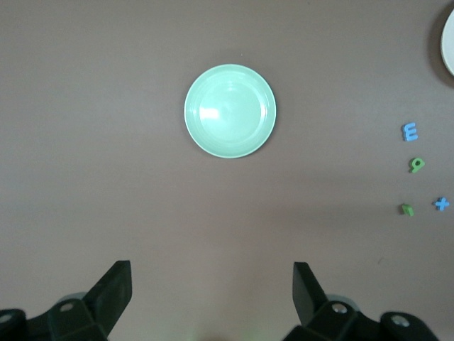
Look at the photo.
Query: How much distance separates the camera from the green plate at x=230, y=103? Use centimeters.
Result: I'd estimate 61.3 cm.
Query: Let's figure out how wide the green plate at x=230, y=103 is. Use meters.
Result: Something like 0.198 m.
